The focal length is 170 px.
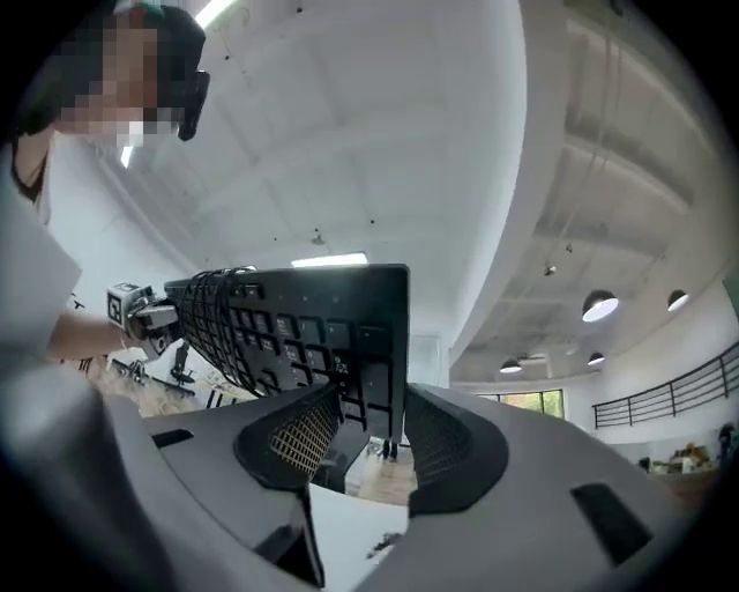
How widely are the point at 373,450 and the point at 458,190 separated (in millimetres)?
5157

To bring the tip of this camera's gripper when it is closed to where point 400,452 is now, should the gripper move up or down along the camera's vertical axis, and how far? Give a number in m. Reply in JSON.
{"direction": "down", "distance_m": 3.123}

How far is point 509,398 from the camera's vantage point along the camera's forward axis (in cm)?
414.0

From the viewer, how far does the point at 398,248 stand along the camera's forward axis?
2.99 m

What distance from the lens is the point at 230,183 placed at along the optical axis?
7.403 ft

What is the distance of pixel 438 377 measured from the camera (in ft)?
7.51

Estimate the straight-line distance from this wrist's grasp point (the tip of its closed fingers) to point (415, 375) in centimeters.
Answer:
274.0

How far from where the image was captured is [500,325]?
12.418ft

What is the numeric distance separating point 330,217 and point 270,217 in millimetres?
1252

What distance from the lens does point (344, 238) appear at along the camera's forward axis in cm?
306.9

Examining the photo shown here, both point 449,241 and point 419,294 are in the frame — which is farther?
point 419,294

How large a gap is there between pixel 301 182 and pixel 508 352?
6422 millimetres

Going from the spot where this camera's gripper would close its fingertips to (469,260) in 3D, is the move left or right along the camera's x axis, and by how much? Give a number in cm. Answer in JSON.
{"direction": "right", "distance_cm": 108.0}

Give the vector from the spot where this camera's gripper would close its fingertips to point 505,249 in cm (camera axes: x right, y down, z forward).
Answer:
(86.4, -38.2, 82.0)

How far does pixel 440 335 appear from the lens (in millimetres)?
2632

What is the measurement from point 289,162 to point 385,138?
140.1cm

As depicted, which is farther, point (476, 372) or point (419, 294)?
point (476, 372)

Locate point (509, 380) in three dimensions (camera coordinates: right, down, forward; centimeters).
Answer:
(394.2, 226.3, 391.2)

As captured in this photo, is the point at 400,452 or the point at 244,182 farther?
the point at 400,452

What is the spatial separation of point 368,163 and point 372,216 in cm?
82.0

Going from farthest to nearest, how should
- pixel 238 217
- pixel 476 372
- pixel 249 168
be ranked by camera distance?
1. pixel 476 372
2. pixel 238 217
3. pixel 249 168

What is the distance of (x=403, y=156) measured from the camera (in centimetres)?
180.2

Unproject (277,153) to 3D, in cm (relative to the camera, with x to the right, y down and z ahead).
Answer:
(-132.7, -211.7, 188.8)

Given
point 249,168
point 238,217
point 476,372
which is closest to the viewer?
point 249,168

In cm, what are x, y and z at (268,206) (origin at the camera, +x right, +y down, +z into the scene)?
(-184.0, -170.8, 267.4)

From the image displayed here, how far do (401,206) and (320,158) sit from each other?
1333 mm

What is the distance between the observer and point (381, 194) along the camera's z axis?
2.30 m
